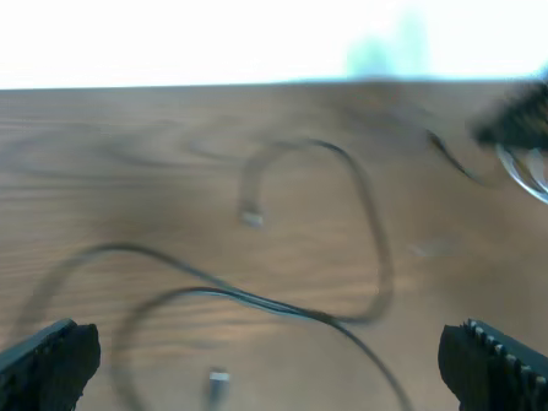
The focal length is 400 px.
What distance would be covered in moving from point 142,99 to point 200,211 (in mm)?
178

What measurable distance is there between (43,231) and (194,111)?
0.241 m

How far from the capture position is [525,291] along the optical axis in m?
0.552

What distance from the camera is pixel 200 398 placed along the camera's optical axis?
36.9 centimetres

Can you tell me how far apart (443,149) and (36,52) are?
23.22 inches

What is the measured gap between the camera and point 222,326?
0.406 m

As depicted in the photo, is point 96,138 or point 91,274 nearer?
point 91,274

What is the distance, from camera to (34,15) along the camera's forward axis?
15.99 inches

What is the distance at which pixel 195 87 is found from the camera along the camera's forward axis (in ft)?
1.828

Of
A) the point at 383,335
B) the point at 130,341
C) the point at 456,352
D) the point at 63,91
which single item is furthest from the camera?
the point at 63,91

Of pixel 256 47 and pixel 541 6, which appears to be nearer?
pixel 256 47

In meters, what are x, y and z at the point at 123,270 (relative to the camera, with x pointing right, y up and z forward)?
(-0.154, -0.066, 0.405)

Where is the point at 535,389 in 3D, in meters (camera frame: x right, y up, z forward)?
(0.047, -0.033, 0.071)

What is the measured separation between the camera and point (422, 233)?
0.549 metres

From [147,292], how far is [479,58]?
72.2cm

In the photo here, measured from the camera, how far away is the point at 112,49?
47.2 centimetres

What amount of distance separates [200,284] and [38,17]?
32.7 cm

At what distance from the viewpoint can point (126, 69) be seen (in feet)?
1.654

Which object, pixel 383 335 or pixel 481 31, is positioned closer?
pixel 383 335

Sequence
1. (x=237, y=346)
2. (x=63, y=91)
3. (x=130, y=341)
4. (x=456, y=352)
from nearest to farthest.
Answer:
(x=456, y=352), (x=130, y=341), (x=237, y=346), (x=63, y=91)

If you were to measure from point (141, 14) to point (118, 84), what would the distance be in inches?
4.28

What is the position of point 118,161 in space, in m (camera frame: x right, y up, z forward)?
(-0.183, 0.052, 0.465)

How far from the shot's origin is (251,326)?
0.415 m
